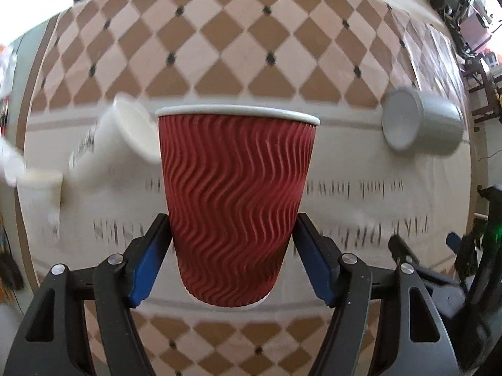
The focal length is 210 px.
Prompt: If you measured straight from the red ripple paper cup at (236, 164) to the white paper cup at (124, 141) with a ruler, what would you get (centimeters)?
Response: about 13.2cm

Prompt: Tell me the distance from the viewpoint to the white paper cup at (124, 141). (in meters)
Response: about 0.165m

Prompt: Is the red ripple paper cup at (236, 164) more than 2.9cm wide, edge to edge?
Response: yes

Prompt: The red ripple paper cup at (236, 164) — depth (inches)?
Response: about 2.9in

